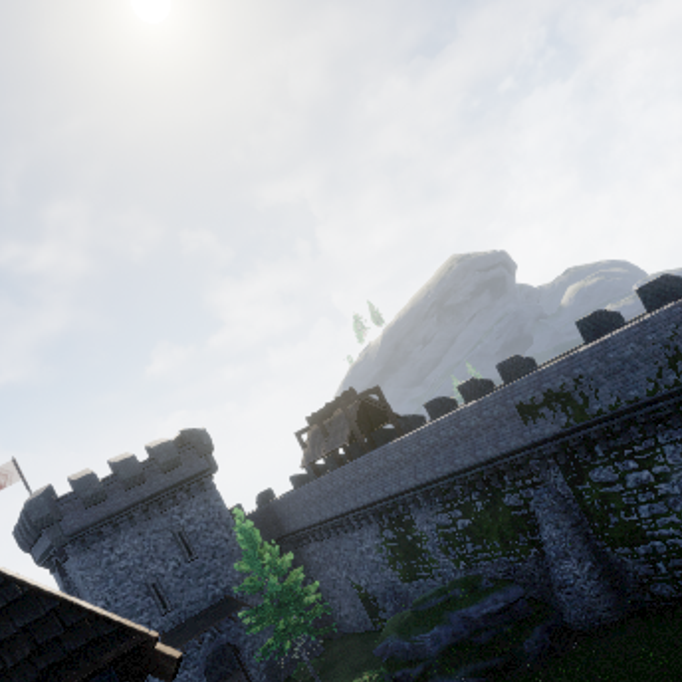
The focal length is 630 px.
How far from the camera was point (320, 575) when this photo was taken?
43.3 meters

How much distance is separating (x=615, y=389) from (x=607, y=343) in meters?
1.66

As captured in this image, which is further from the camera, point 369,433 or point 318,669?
point 369,433

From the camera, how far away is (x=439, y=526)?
32084 millimetres

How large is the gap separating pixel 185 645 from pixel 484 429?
23.2 m

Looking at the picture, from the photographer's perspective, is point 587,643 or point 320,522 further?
point 320,522

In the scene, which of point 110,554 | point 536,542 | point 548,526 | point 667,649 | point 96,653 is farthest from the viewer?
point 110,554

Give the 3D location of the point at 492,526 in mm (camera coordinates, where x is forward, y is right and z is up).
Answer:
(29177, 7240, -9063)

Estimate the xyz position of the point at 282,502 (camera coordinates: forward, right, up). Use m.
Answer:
(43.11, -4.06, -11.66)

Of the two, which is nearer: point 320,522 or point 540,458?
point 540,458

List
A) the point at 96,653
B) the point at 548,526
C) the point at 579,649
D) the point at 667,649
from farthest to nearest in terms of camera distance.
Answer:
the point at 548,526 → the point at 579,649 → the point at 667,649 → the point at 96,653

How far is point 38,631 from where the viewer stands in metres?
6.28

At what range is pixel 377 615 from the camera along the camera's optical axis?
39.1 meters

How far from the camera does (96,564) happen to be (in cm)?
3579

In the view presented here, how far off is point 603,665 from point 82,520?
28752 mm

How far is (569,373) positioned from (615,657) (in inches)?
405

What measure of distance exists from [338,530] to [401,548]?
590cm

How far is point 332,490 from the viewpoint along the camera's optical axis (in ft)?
124

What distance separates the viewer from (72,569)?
3646 centimetres

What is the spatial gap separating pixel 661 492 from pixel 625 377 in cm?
461

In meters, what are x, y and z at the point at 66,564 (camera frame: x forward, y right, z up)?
(37.26, -16.79, -13.94)

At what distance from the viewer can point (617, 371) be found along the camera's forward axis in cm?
2201

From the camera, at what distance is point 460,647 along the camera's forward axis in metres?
25.4
